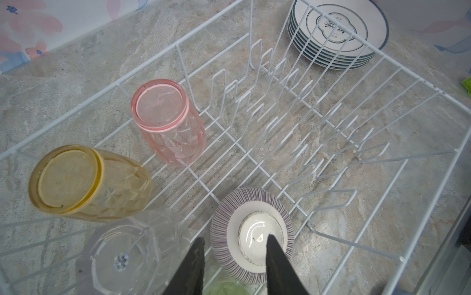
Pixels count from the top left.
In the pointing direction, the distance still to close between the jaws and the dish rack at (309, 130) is 23cm.
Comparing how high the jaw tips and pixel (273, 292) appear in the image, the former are higher.
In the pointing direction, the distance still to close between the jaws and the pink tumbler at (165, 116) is 11cm.
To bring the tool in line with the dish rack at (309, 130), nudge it right.
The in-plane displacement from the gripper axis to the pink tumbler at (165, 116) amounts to 7cm to the left and 4cm up.
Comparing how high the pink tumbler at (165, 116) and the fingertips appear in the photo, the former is higher.
